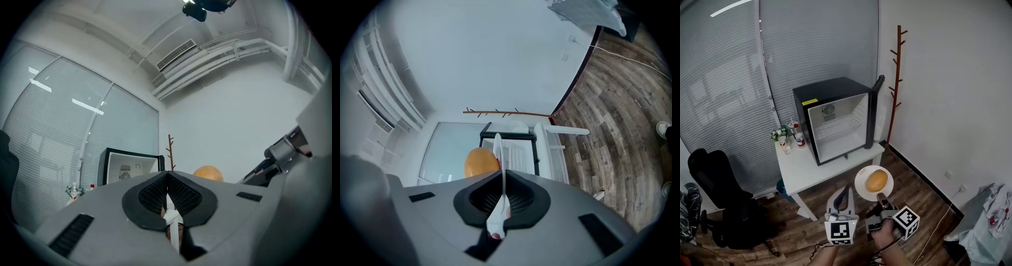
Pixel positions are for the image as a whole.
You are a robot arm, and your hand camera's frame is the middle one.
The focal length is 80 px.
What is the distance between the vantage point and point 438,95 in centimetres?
105.8

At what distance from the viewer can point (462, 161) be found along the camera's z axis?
0.965m

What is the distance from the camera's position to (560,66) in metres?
0.678

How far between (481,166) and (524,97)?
120.9cm

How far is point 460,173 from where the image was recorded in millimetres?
878

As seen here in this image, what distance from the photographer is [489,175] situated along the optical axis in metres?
0.088

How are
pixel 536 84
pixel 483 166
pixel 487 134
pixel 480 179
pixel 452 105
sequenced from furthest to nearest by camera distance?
pixel 452 105
pixel 536 84
pixel 487 134
pixel 483 166
pixel 480 179

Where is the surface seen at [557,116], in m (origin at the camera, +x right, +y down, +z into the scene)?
(1.000, -0.290, 1.329)

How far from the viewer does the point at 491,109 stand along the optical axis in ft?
4.416

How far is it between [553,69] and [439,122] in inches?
80.02

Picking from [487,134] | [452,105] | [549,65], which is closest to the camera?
[487,134]

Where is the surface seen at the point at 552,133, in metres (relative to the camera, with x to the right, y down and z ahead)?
(0.867, 0.047, 1.322)

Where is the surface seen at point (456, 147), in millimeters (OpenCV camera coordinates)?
(-739, 250, 1054)

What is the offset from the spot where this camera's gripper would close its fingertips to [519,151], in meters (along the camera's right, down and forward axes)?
(0.153, 0.147, 0.648)

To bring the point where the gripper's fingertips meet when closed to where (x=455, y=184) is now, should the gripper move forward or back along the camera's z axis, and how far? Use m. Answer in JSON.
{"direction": "back", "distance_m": 0.047}

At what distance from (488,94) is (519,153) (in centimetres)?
92.9

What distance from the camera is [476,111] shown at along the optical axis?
1155 mm

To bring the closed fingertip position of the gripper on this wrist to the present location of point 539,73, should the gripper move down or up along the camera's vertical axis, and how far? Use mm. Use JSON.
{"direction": "up", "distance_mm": 779}

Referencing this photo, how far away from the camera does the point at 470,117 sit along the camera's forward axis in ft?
4.373

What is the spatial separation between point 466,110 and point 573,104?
1805 millimetres

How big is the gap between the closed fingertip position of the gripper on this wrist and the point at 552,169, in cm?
50.9

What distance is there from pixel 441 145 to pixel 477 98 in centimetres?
95.3

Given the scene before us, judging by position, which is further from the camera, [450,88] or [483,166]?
[450,88]

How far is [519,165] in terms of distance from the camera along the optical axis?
2.287 feet

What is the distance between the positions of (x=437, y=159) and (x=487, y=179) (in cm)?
135.8

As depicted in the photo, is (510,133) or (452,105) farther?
(452,105)
